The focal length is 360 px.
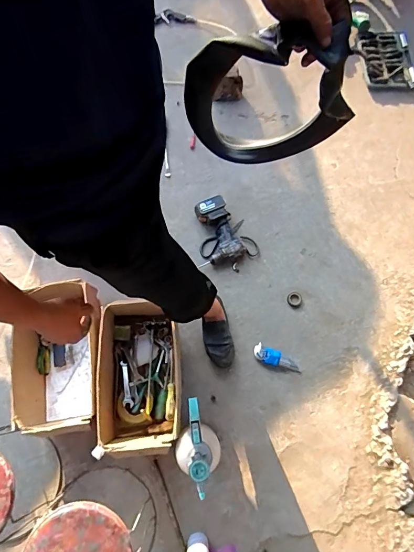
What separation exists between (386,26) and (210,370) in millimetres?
1692

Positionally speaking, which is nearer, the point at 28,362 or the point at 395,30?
the point at 28,362

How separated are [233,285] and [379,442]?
0.696 metres

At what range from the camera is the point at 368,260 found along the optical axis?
138.0 centimetres

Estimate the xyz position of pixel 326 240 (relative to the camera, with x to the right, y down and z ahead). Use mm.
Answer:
(457, -134, 1385)

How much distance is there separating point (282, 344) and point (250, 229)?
1.481ft

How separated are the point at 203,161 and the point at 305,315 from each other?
2.390ft

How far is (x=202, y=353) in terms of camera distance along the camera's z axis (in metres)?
1.266

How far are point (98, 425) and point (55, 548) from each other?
0.908 ft

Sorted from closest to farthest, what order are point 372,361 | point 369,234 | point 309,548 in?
point 309,548 < point 372,361 < point 369,234

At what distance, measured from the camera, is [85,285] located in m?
1.114

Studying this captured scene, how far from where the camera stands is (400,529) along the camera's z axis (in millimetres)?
1096

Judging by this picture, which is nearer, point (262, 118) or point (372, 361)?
point (372, 361)

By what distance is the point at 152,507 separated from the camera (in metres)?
1.120

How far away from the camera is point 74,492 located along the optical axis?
1.107 metres

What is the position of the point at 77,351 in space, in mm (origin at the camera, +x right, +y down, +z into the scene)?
(-433, 253, 1222)

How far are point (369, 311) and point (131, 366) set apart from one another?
867 mm

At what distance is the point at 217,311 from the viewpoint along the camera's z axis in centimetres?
123.3

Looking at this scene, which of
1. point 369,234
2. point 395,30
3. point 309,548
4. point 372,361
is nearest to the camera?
point 309,548

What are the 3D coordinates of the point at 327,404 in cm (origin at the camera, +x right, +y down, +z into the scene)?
(39.9, 42.6, 120.7)

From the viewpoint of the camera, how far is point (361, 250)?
1.395 m

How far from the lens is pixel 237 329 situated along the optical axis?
128.9cm
